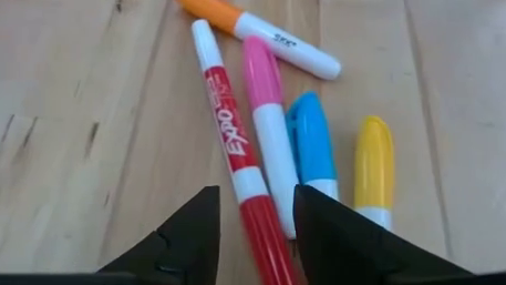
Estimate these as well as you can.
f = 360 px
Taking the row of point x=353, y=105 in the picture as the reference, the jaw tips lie below it.
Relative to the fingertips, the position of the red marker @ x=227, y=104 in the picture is higher.
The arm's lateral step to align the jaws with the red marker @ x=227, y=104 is 1 cm left.
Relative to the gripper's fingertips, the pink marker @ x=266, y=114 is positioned 0 cm right, 2 cm up and 4 cm forward.
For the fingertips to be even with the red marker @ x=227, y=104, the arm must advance 4 cm.
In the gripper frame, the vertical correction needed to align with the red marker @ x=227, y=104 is 2 cm up.
